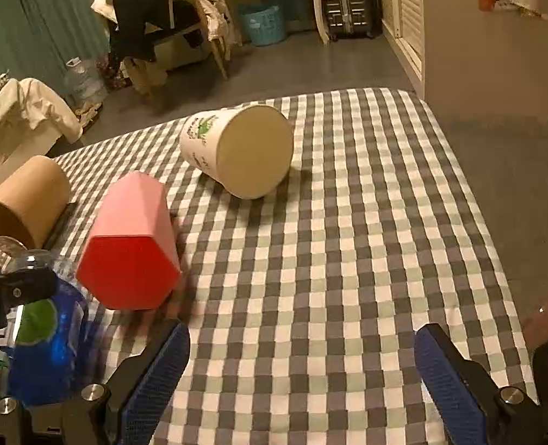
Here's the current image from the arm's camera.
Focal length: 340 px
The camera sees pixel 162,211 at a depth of 8.7 inches.
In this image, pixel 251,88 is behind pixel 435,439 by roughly 63.1 inches.
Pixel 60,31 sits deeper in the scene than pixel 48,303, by 92.8 inches.
